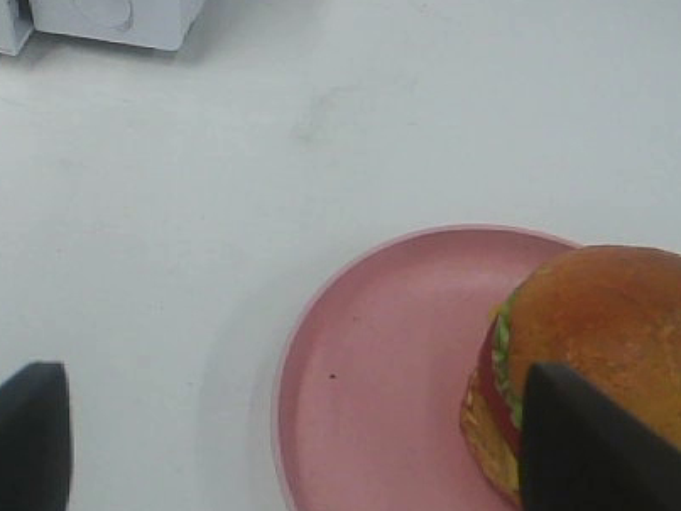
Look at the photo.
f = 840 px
Operator: I'd like the distance from the camera to the spot at x=629, y=251.
a. 344 millimeters
b. 171 millimeters
c. 85 millimeters
d. 43 millimeters
Robot: a.
Operator: What's the camera's distance to the pink plate located at x=384, y=386?
a. 188 millimeters
b. 395 millimeters
Robot: b.
Operator: How much more remote from the camera is the spot at x=445, y=197 than the burger located at x=637, y=361?
a. 298 millimeters
b. 170 millimeters
Robot: b.
Operator: How far does the spot at x=423, y=259 lie from the point of view of this shot?
a. 426 millimeters
b. 225 millimeters
Robot: a.
Operator: Which sits closer to the camera, the spot at x=21, y=241 or the spot at x=646, y=386, in this frame?
a. the spot at x=21, y=241
b. the spot at x=646, y=386
Robot: b.
Operator: Which is nearer to the camera, would you say: the spot at x=487, y=98 or the spot at x=73, y=339?
a. the spot at x=487, y=98
b. the spot at x=73, y=339
Robot: b.
Operator: I'm wondering how far the burger located at x=637, y=361 is from the pink plate located at x=384, y=386.
a. 83 millimeters
b. 122 millimeters
Robot: b.
